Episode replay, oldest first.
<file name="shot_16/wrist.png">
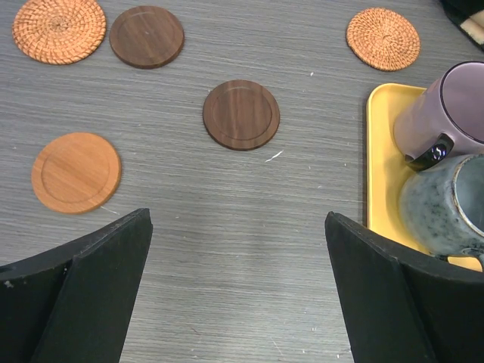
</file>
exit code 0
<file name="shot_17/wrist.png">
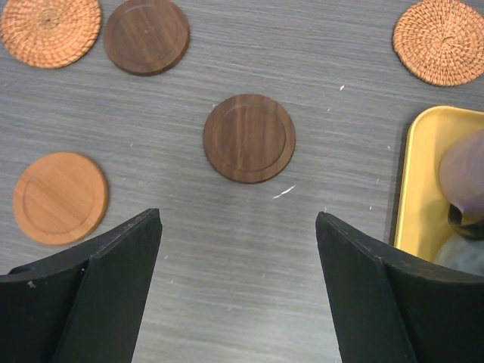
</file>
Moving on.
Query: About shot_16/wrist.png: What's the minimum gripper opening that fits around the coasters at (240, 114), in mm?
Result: Close to 89 millimetres.
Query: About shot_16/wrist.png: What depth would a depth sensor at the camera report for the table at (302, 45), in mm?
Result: Looks like 383 millimetres.
